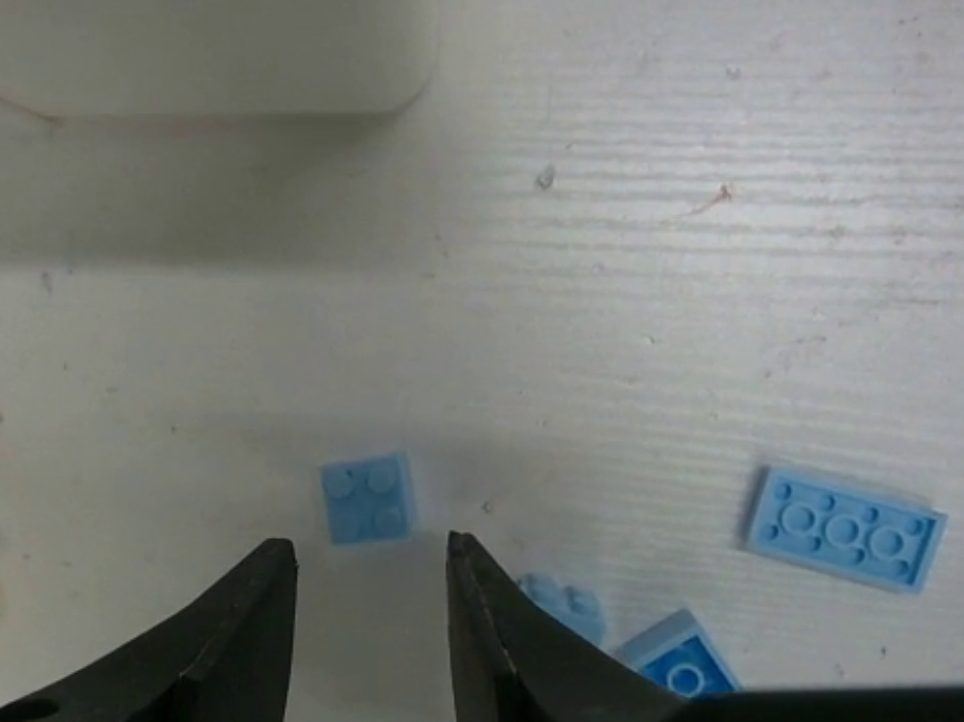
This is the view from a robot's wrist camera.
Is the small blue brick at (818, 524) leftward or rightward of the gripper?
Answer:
right
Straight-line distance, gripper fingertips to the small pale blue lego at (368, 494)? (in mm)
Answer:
16
